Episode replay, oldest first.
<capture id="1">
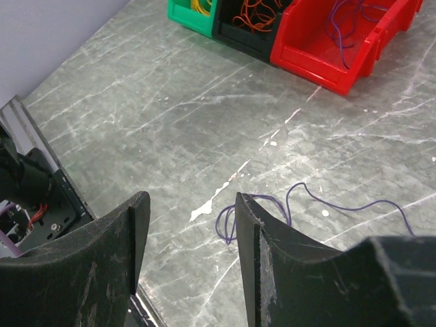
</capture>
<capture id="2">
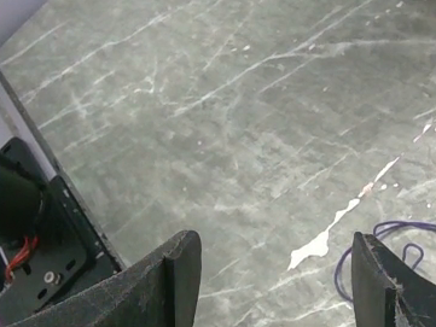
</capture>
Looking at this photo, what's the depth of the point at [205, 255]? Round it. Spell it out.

forty-two centimetres

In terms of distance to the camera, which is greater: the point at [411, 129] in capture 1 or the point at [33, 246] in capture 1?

the point at [33, 246] in capture 1

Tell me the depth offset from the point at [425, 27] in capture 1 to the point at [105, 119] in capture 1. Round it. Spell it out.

twelve centimetres

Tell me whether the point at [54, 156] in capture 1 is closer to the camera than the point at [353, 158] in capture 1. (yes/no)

no

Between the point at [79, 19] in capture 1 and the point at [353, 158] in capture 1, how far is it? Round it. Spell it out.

sixty-two centimetres

